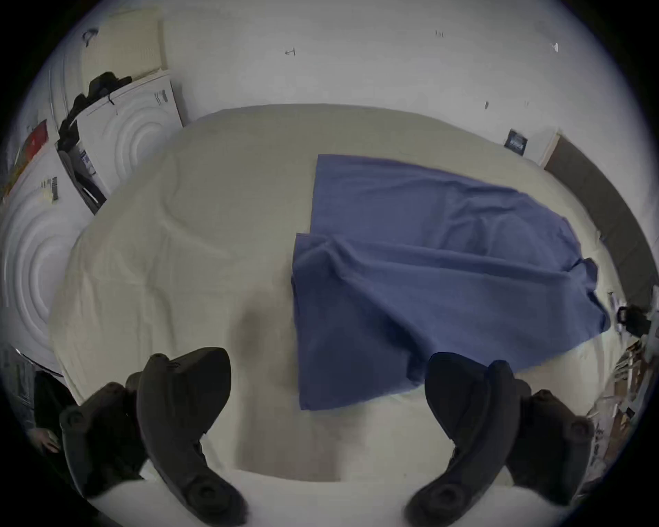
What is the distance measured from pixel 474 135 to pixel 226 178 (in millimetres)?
1086

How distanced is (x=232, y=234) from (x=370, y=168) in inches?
9.31

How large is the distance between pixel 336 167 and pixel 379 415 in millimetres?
326

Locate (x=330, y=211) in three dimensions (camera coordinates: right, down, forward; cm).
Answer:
(0.1, -6.4, 23.3)

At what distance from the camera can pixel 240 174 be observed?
0.285 m

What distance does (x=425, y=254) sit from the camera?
0.192m

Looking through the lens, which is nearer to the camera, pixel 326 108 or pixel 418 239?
pixel 418 239

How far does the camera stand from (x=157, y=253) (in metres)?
0.194

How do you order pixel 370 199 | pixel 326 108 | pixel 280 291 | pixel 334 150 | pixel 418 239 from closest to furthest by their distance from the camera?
pixel 280 291, pixel 418 239, pixel 370 199, pixel 334 150, pixel 326 108

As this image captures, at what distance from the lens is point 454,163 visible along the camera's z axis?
0.348 m

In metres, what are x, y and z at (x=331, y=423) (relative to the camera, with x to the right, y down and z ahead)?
(0.002, 0.123, 0.116)

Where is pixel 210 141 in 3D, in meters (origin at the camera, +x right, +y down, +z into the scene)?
(-0.324, -0.331, 0.399)

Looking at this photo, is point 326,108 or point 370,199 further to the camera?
point 326,108

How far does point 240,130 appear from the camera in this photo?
0.432 metres

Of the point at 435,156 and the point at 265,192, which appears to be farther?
the point at 435,156

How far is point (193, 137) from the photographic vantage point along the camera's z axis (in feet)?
1.452

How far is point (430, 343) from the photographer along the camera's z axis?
145mm

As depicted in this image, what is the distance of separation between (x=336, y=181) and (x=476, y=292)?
237 mm

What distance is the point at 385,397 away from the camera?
128mm

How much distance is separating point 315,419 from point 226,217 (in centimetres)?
24.4

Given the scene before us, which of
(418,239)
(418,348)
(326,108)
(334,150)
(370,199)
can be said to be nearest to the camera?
(418,348)

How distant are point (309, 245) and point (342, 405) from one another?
151mm

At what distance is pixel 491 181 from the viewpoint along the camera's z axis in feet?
1.071
